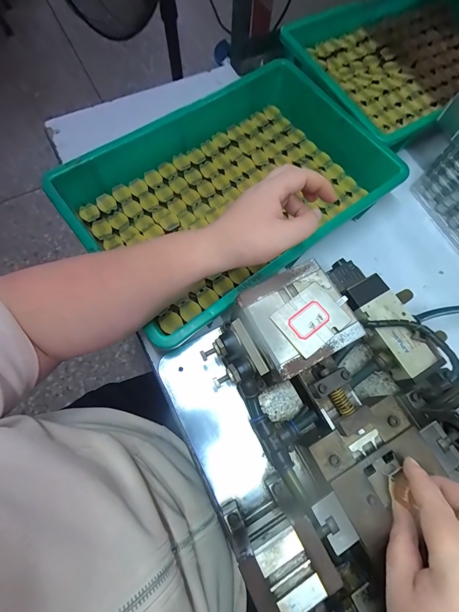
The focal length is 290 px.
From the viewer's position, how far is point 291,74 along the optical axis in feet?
1.486

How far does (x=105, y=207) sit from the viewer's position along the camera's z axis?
1.412ft

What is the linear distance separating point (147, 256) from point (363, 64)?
563mm

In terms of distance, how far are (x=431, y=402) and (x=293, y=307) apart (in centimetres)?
19.6

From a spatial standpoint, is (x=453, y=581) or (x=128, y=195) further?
(x=128, y=195)

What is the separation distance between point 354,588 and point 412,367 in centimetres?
21.2

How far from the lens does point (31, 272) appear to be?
0.915 feet

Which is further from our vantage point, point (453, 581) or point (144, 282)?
point (144, 282)

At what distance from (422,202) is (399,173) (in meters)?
0.113

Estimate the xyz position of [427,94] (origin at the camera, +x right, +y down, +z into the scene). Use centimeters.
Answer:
(34.9, -37.1, 51.0)

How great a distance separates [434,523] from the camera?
196 millimetres

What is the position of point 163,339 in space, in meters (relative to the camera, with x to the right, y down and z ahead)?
(-0.073, 0.037, 0.320)

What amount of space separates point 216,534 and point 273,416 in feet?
0.478

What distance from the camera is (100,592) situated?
0.168 metres

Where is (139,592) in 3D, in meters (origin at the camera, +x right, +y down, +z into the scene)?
(-0.055, 0.175, 0.177)

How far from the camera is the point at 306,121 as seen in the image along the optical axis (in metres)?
0.487

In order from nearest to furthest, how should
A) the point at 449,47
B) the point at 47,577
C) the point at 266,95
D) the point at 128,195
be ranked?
the point at 47,577 < the point at 128,195 < the point at 266,95 < the point at 449,47

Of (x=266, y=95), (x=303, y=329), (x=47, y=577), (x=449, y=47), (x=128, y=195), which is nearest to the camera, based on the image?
(x=47, y=577)

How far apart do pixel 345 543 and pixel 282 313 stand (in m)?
0.202

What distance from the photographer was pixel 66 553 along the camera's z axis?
170mm

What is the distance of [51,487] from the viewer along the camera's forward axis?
0.630ft

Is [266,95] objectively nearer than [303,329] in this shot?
No

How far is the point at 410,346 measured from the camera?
13.04 inches
